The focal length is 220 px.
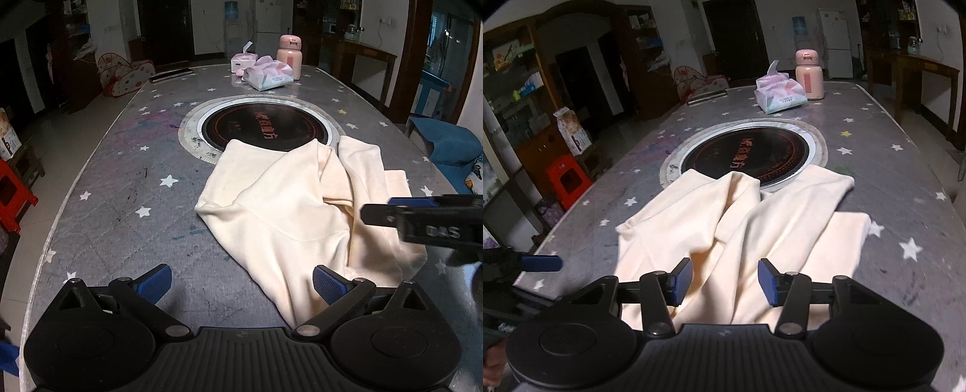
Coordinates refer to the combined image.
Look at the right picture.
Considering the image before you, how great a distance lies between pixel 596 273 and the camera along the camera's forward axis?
0.828 feet

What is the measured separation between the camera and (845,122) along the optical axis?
0.413 m

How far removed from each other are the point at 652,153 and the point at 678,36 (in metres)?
3.914

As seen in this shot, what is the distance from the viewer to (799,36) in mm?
3164

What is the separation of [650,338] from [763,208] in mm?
192

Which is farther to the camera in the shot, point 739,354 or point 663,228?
point 663,228

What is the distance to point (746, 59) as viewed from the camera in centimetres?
379.9

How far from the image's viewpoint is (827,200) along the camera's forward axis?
23.1cm

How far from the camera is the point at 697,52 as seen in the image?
10.720 feet

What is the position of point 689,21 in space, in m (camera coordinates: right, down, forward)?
(-0.614, -3.303, 2.906)

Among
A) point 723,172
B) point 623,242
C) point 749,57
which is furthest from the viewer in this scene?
point 749,57

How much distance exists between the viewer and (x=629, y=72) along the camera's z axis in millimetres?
2969

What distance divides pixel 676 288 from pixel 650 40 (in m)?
4.228

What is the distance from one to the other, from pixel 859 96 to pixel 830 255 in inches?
24.03

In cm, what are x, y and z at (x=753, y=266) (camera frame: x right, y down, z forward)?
(2.7, 5.4, 20.5)

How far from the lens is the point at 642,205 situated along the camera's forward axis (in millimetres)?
344

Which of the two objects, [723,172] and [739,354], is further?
[723,172]
